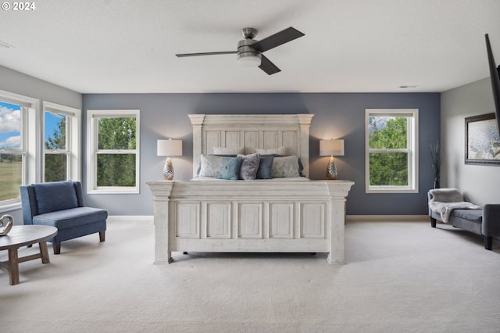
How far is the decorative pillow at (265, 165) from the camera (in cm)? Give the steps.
Edge pixels: (266, 155), (264, 179)
True span ≈ 39.3 cm
Span in pixels = √((266 - 264)² + (179 - 155)²) = 24 px
Focal length ≈ 300 px
Depth = focal length · true span / span in pixels = 300 · 39.3 / 24 = 491.2 cm
